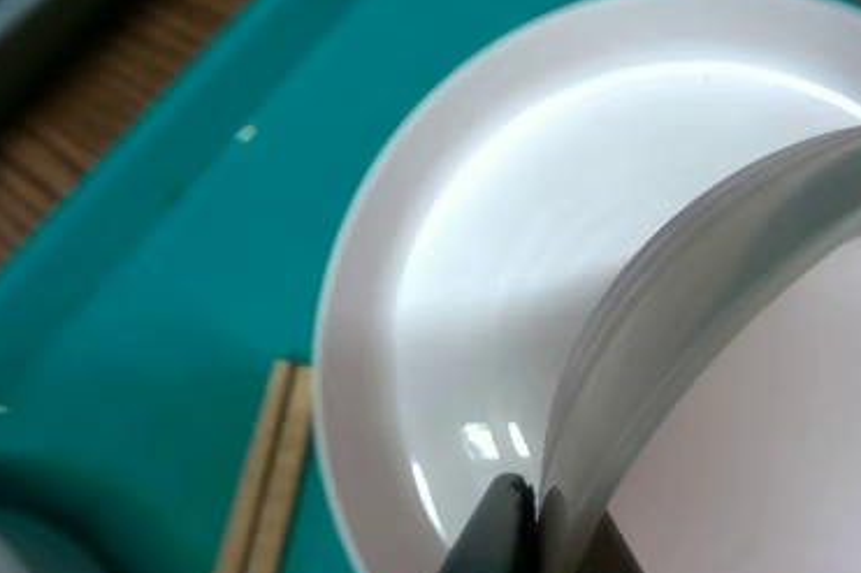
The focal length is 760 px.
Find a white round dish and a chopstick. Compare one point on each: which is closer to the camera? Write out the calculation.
White round dish: pixel (671, 80), depth ≈ 20.4 cm
Chopstick: pixel (249, 567), depth ≈ 17.9 cm
Comparison: 17.9 < 20.4
Closer: chopstick
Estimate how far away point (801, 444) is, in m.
0.121
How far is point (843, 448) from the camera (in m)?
0.121
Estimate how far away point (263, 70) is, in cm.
21.1
